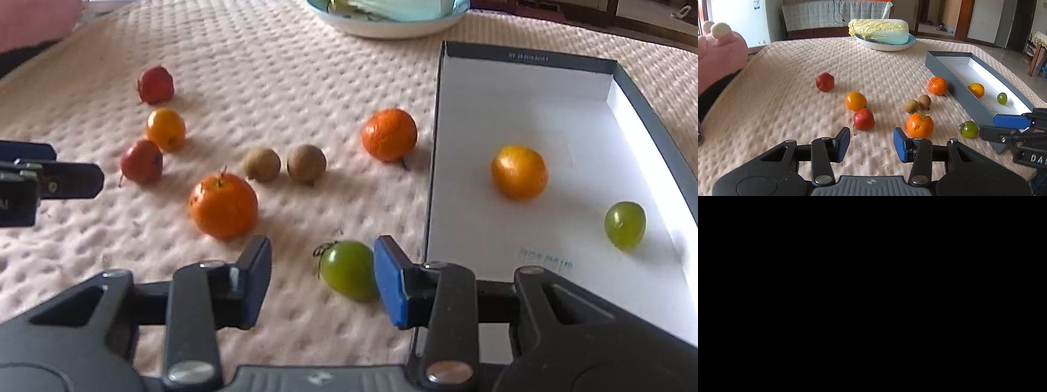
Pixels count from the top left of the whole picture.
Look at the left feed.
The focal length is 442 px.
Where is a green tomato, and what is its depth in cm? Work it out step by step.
Pixel: (350, 270)
Endpoints: (341, 240), (349, 299)
Size in pixels = √((349 - 341)² + (299 - 240)²) = 60 px
Real size ≈ 3.0 cm
Depth = focal length × real size / size in pixels = 442 × 3.0 / 60 = 22.1 cm
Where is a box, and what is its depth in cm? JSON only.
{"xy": [670, 153], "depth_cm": 23.9}
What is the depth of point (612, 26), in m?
1.887
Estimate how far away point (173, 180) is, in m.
0.300
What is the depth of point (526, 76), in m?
0.371
